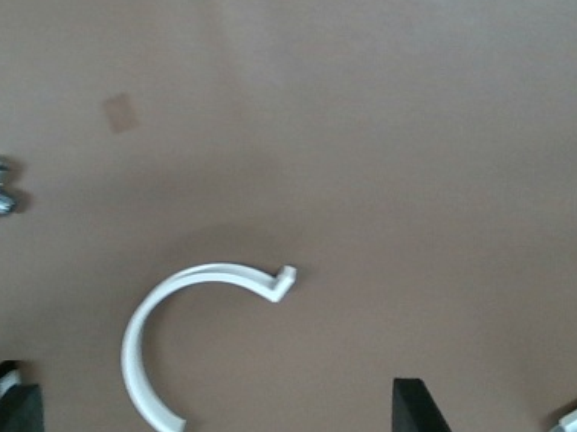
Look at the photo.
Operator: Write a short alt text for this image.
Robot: A white curved piece with a hooked tip on a plain brownish surface.
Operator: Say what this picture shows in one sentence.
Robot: It shows a white, C-like curved piece lying on a mostly bare brownish surface, with dark gripper fingers at the bottom and a few objects cut off at the edges.
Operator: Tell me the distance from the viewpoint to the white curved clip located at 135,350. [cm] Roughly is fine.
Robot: 51 cm
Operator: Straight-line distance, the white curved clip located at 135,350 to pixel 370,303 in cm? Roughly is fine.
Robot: 20 cm
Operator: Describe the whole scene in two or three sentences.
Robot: A white curved piece with a small hooked end lies on a plain brownish surface. Dark gripper fingers poke in at the bottom edge, and a shiny metallic object and some white pieces are partly visible at the sides. A small, slightly darker rectangular patch marks the surface toward the upper left.
